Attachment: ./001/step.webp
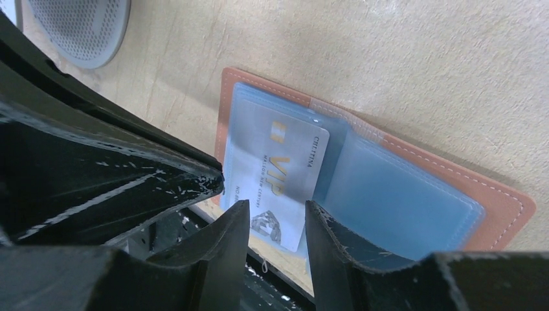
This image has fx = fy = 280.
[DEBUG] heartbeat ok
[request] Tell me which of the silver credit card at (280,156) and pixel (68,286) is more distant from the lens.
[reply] The silver credit card at (280,156).
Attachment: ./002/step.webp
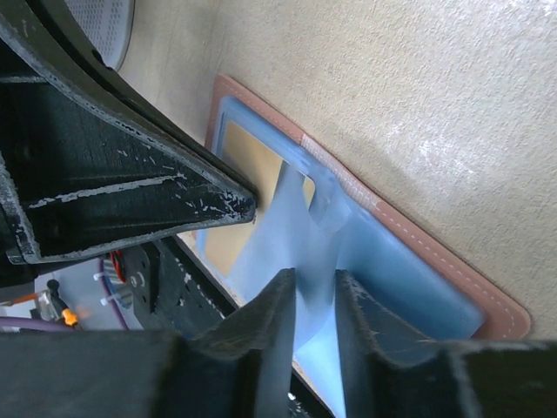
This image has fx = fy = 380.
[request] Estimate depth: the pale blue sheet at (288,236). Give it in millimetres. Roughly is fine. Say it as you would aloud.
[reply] One hundred sixty-six millimetres.
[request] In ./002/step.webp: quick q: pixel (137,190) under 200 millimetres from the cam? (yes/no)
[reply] Yes.
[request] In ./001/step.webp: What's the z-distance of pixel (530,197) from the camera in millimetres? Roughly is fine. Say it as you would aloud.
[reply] One hundred nine millimetres.
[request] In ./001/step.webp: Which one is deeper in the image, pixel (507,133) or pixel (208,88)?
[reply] Pixel (208,88).
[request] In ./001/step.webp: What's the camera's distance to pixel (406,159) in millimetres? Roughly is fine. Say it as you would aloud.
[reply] One hundred twenty-four millimetres.
